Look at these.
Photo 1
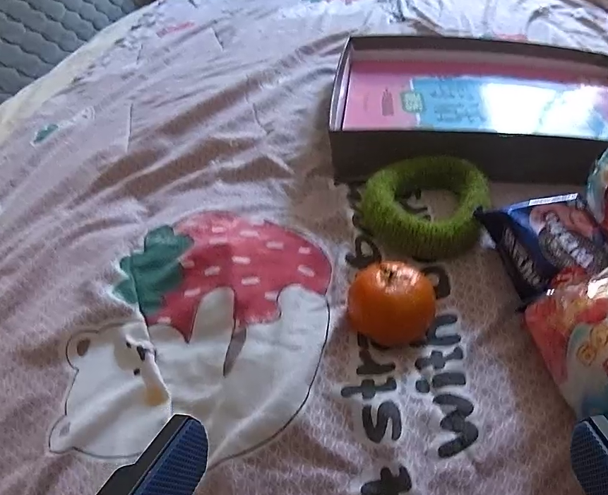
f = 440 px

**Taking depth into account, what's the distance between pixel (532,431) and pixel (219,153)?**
275 mm.

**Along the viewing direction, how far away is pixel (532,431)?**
139 mm.

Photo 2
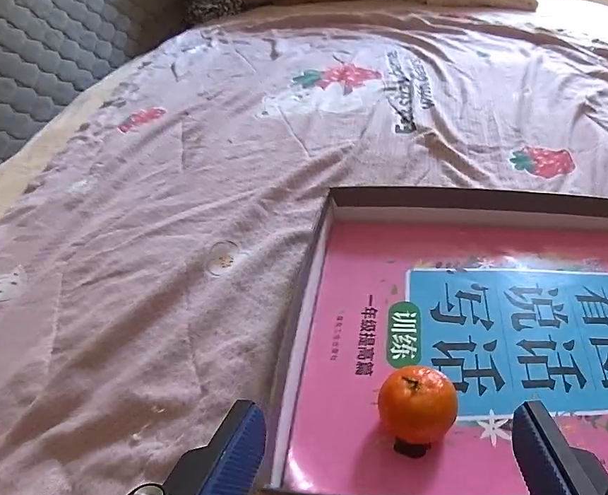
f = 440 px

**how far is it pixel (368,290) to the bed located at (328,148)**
187 mm.

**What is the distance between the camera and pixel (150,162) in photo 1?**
324 mm.

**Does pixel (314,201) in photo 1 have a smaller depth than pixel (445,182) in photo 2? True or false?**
True.

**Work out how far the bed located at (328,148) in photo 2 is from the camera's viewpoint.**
417 mm.

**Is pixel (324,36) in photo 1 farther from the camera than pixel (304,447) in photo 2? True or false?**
True.

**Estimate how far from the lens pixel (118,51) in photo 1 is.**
583 mm.

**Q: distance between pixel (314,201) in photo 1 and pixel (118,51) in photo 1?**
516 mm.

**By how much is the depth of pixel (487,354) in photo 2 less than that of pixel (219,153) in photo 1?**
96 mm.

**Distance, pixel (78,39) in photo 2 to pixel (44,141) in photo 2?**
323 mm.

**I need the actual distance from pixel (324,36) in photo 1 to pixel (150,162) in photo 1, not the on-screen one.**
274 mm.

